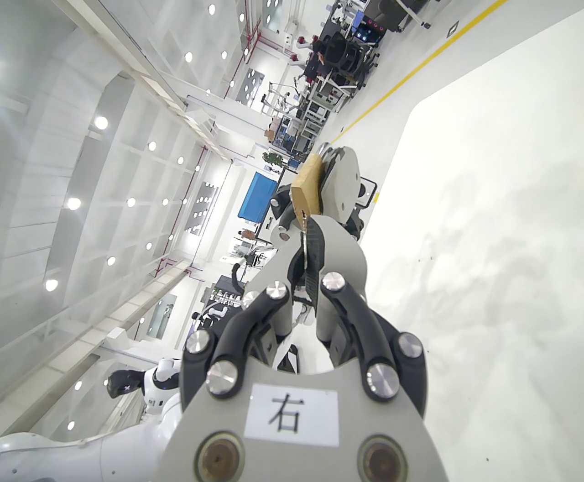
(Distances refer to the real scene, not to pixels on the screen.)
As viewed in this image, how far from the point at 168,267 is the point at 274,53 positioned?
6499 millimetres

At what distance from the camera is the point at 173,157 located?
16.774 feet

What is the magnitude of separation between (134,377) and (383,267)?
1957mm

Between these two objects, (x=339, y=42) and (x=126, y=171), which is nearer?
(x=339, y=42)

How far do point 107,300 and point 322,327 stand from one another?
5.996 metres

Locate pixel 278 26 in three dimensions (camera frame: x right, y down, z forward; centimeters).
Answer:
(-36.7, -508.2, 536.6)

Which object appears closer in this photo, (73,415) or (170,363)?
(170,363)

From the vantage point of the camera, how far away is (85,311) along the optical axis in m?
3.849

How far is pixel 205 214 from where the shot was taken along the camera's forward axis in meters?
6.219

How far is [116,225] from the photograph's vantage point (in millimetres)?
4048

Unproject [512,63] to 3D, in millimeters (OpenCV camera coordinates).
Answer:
(318, -234, 284)

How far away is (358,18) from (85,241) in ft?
19.093

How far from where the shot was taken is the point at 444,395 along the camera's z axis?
0.747ft

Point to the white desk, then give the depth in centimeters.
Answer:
[502, 182], 25.3 centimeters

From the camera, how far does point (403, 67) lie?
2422 mm

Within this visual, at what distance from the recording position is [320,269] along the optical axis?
97mm

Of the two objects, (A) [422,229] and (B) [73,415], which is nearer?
(A) [422,229]

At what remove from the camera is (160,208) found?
209.80 inches
